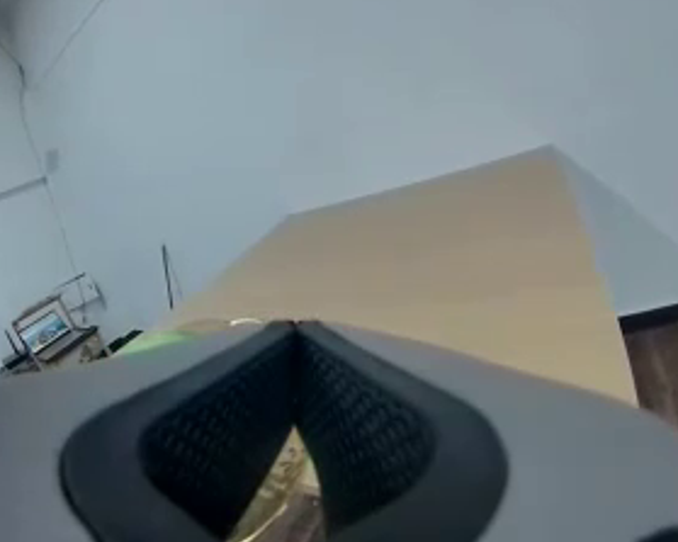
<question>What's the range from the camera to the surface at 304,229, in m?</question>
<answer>The camera is separated from the surface at 304,229 by 1.213 meters.</answer>
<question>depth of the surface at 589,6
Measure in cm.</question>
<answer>Along the camera's viewing axis, the surface at 589,6 is 71.3 centimeters out.</answer>
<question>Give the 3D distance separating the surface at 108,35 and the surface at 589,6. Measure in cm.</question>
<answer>The vector from the surface at 108,35 to the surface at 589,6 has a length of 198.2 centimeters.</answer>
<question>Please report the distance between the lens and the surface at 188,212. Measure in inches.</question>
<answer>The estimated depth of the surface at 188,212 from the camera is 66.7 inches.</answer>
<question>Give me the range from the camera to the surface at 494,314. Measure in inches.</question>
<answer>Relative to the camera, the surface at 494,314 sits at a depth of 20.8 inches.</answer>
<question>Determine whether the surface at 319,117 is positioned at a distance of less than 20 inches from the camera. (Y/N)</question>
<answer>N</answer>
